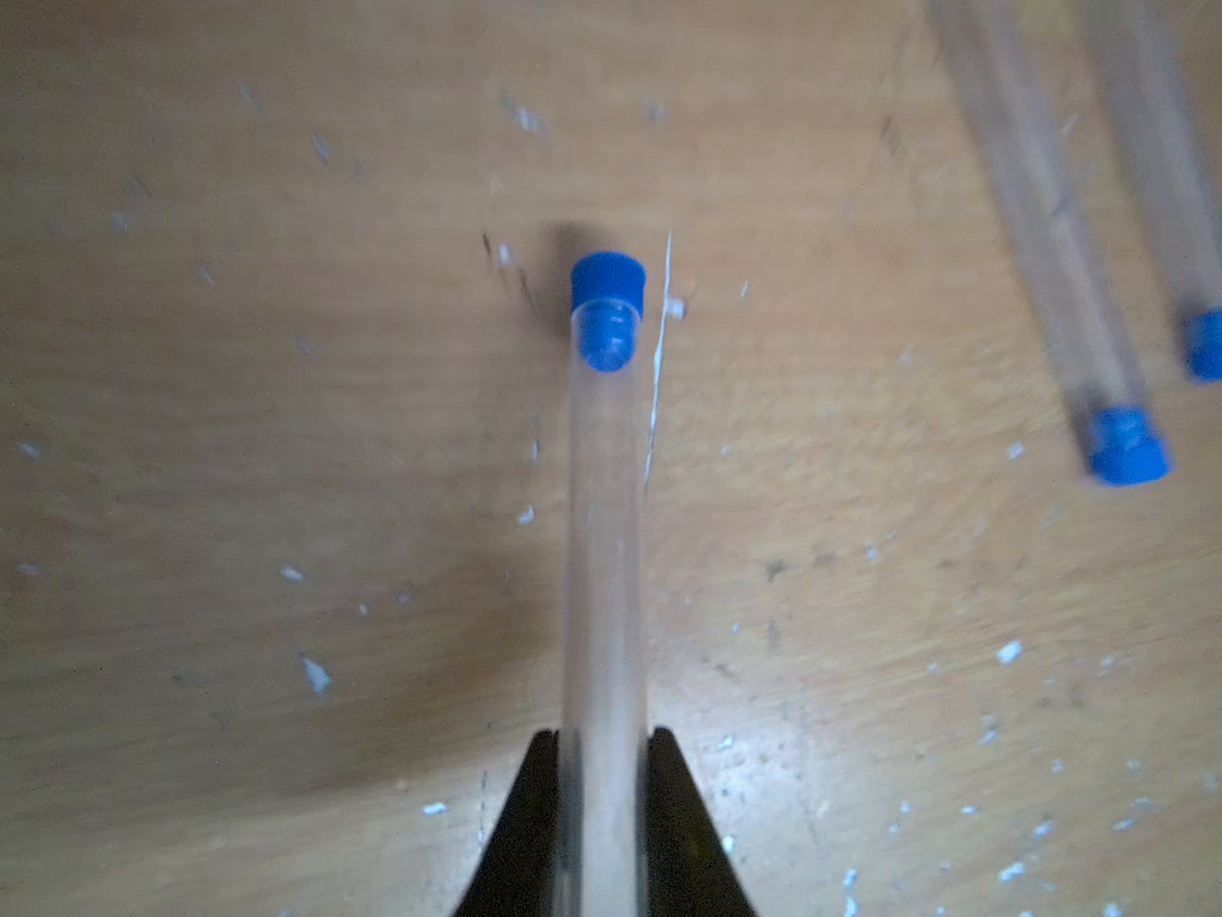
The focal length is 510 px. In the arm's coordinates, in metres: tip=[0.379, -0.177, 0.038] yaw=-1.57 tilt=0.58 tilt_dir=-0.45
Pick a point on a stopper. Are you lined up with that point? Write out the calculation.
Stopper: at (607, 292)
Going straight down, the gripper lands at: (564, 702)
Offset right in the image ~ 0.004 m
Offset up in the image ~ 0.083 m
Image right, in the arm's axes = (cos(yaw), sin(yaw)) = (cos(-1.57), sin(-1.57)) = (0.001, -1.000)
Image up, in the arm's axes = (-sin(yaw), cos(yaw)) = (1.000, 0.001)
Move = offset right * image right + offset up * image up = 0.004 * (0.001, -1.000) + 0.083 * (1.000, 0.001) = (0.083, -0.004) m
Goal = tip + move = (0.379, -0.177) + (0.083, -0.004) = (0.462, -0.181) m
Length of the move = sqrt(0.083**2 + (-0.004)**2) = 0.083 m
Lined up (within 0.02 m)? 0.083 >= 0.02, so no
